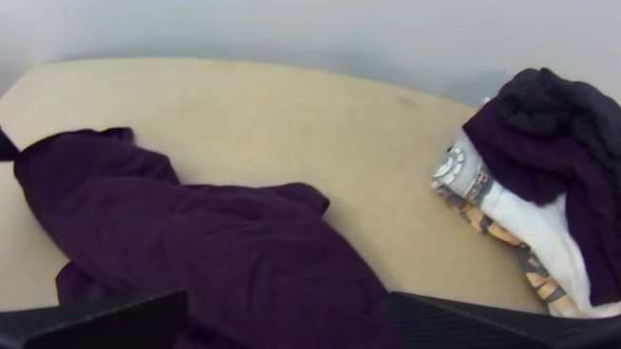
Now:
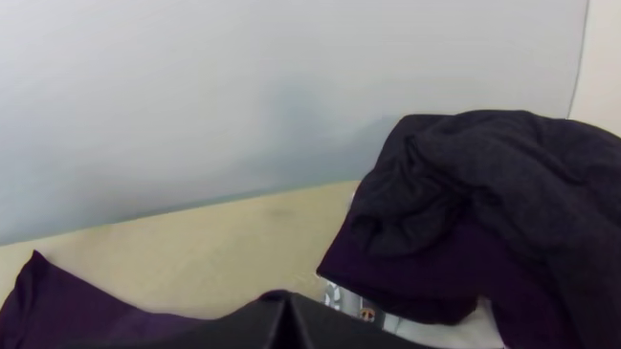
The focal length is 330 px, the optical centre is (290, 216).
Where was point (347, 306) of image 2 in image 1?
[468, 167]
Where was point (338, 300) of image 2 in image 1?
[461, 161]
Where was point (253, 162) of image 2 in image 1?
[391, 58]
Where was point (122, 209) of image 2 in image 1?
[256, 55]
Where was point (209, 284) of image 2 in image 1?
[339, 127]
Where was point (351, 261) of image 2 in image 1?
[491, 124]
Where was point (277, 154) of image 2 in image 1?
[413, 61]
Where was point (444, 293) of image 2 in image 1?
[547, 167]
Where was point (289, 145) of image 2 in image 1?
[425, 58]
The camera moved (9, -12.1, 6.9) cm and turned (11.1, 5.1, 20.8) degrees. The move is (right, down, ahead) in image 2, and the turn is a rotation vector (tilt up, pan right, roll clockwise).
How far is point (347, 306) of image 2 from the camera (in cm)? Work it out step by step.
Match in image 1: (468, 167)
Lens distortion: too large to triangulate
Depth by eye ~ 25.9 cm
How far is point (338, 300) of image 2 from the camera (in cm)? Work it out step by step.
Match in image 1: (461, 161)
Lens distortion: too large to triangulate
Depth by eye ~ 26.8 cm
